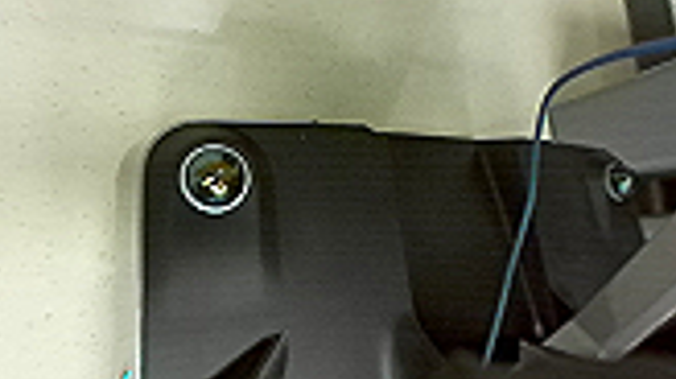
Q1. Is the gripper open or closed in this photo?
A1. It cannot be determined.

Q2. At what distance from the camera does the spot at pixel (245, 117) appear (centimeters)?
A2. 62.0 centimeters

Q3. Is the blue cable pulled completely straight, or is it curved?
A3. The blue cable is curved.

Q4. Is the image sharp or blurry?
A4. It is somewhat blurry.

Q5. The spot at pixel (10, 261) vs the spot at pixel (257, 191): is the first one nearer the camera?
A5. No

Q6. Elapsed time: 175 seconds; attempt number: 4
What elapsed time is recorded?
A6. 175 seconds

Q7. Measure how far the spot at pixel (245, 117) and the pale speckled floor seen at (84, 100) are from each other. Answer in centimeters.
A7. 22.4 centimeters

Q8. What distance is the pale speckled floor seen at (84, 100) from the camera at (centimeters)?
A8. 52.8 centimeters

